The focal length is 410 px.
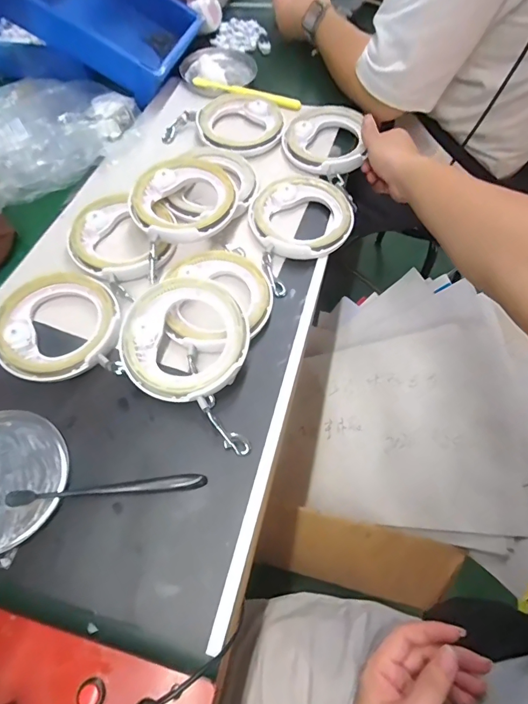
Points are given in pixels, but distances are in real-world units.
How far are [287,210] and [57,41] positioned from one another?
0.46 metres

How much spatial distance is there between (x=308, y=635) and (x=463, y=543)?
0.38 m

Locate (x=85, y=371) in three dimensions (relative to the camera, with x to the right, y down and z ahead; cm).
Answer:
(-19.2, 2.1, 44.1)

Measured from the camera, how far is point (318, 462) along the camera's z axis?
937 millimetres

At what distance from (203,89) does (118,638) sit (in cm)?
75.2

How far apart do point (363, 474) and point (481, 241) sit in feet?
1.99

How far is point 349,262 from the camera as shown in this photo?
1.35m

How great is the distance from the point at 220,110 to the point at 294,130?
5.01 inches

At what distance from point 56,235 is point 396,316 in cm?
65.4

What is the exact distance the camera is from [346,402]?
0.91 meters

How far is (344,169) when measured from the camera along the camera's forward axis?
589 millimetres

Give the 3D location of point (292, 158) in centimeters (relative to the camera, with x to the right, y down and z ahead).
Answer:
(4.2, -28.1, 59.5)

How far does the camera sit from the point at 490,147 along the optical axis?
0.72m

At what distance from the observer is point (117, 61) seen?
2.065 ft

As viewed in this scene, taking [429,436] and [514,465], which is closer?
[514,465]

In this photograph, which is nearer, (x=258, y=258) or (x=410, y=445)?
(x=258, y=258)

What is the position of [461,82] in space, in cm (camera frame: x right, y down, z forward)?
(31.1, -42.4, 64.6)

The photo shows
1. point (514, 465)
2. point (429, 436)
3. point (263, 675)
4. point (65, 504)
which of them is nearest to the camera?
point (65, 504)

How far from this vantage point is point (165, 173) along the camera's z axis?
1.712 ft

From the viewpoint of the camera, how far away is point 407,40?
565 mm

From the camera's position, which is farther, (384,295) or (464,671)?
(384,295)

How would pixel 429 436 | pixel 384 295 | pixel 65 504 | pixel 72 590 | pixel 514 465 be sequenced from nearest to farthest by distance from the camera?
pixel 72 590
pixel 65 504
pixel 514 465
pixel 429 436
pixel 384 295

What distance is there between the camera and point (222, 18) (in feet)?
2.55
